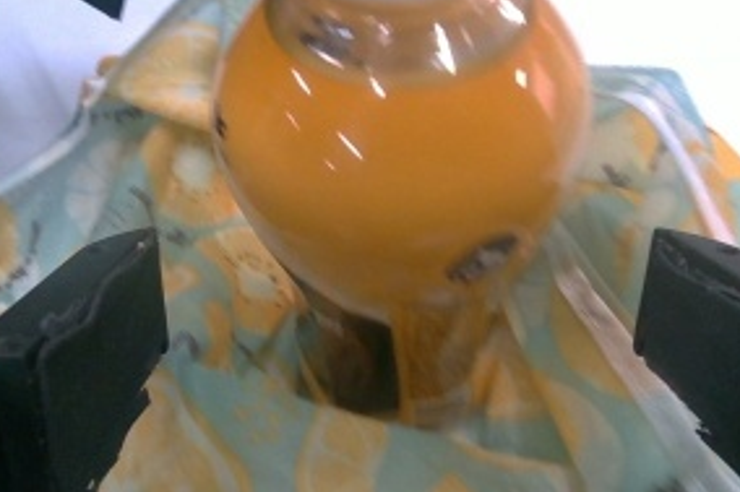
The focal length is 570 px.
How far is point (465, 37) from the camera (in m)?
0.07
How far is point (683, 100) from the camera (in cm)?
15.4
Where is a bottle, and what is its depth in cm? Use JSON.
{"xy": [402, 92], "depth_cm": 7.1}
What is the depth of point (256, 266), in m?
0.20
